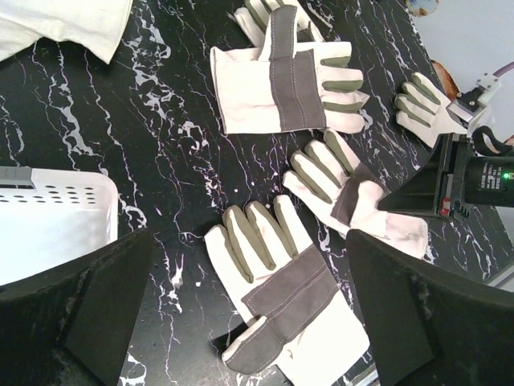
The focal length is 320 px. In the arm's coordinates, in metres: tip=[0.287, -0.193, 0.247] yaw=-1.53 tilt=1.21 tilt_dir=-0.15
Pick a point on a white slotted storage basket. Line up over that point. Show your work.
White slotted storage basket: pixel (58, 213)
Spot straight below the gripper: (160, 267)
Error right in the image ~ -0.109 m
Error up in the image ~ 0.050 m
Image right, in the arm's axes = (cos(yaw), sin(yaw)) = (cos(-1.53), sin(-1.53)) = (0.041, -0.999)
Image up, in the arm's axes = (-sin(yaw), cos(yaw)) = (0.999, 0.041)
Move = error right * image right + error up * image up = -0.109 * (0.041, -0.999) + 0.050 * (0.999, 0.041) = (0.045, 0.111) m
Target = tip + move = (0.287, -0.193) + (0.045, 0.111) = (0.332, -0.082) m
Distance to move = sqrt(0.045**2 + 0.111**2) = 0.120 m
Lined up before the move (within 0.02 m)? 0.120 >= 0.02, so no
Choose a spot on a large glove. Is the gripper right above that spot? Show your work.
Large glove: pixel (336, 185)
Spot straight below the gripper: (160, 267)
Error right in the image ~ 0.237 m
Error up in the image ~ 0.125 m
Image right, in the arm's axes = (cos(yaw), sin(yaw)) = (cos(-1.53), sin(-1.53)) = (0.041, -0.999)
Image up, in the arm's axes = (-sin(yaw), cos(yaw)) = (0.999, 0.041)
Move = error right * image right + error up * image up = 0.237 * (0.041, -0.999) + 0.125 * (0.999, 0.041) = (0.135, -0.232) m
Target = tip + move = (0.287, -0.193) + (0.135, -0.232) = (0.422, -0.425) m
Distance to move = sqrt(0.135**2 + (-0.232)**2) = 0.268 m
Lined up (within 0.02 m)? 0.268 >= 0.02, so no
